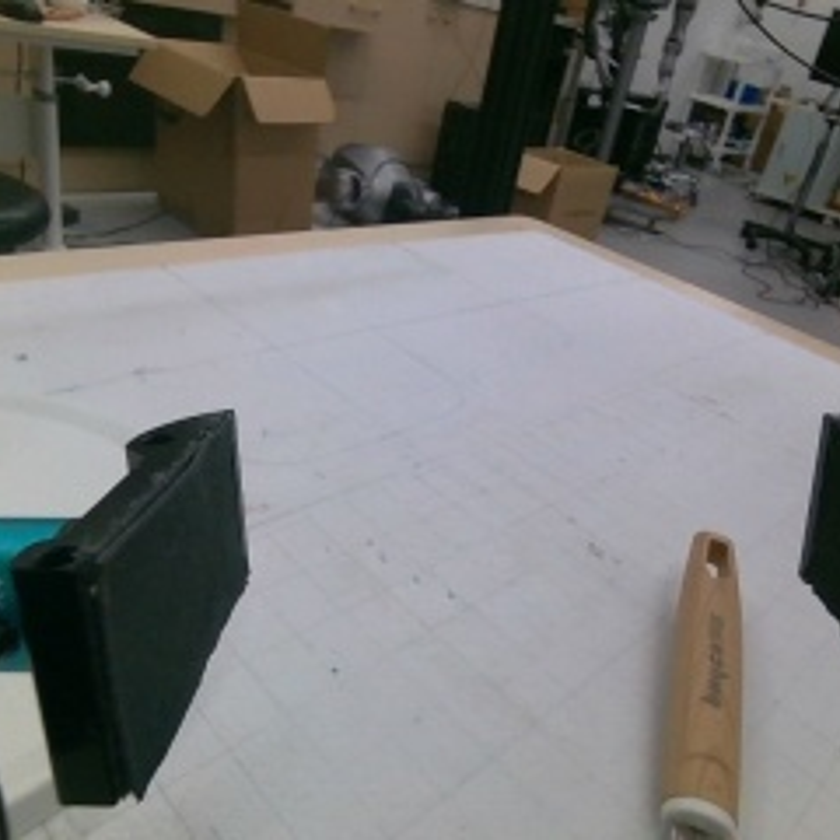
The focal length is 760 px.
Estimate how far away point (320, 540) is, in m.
0.29
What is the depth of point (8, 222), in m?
1.09
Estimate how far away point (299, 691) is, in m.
0.23
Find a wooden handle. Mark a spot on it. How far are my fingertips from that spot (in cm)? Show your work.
Where the fingertips would meet: at (521, 461), depth ≈ 11.2 cm
Wooden handle: at (701, 754), depth ≈ 21.4 cm
Ahead = object depth − fingertip depth = 21.4 − 11.2 = 10.2 cm
Right of the fingertips ≈ 6.1 cm
Down from the fingertips ≈ 8.9 cm
Total distance = √(ahead² + right² + down²) = √(10.2² + 6.1² + 8.9²) = 14.8 cm
